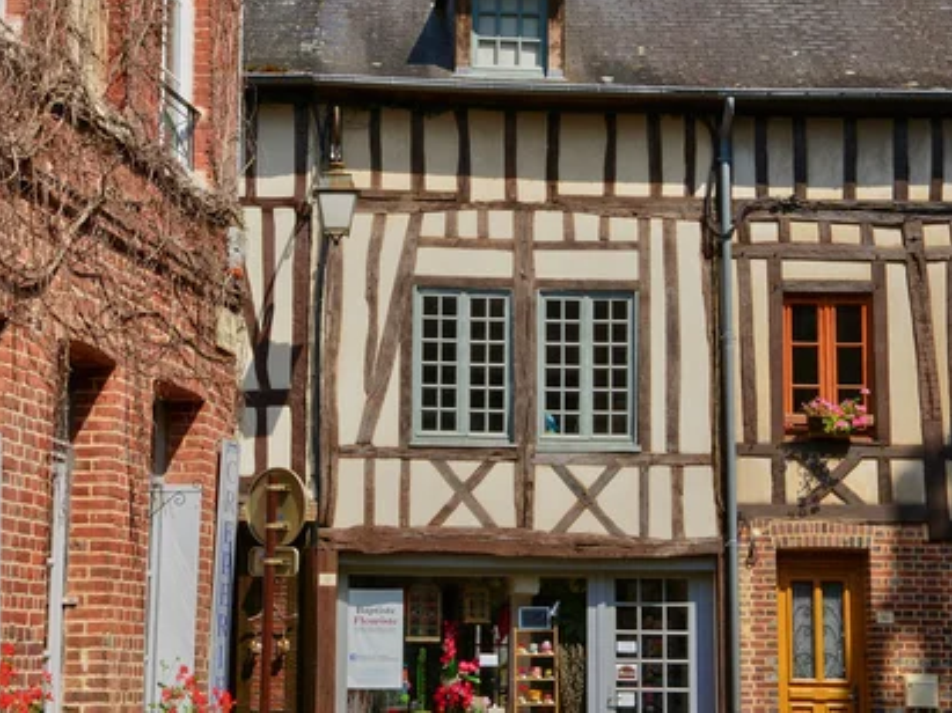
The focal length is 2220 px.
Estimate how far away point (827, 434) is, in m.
16.16
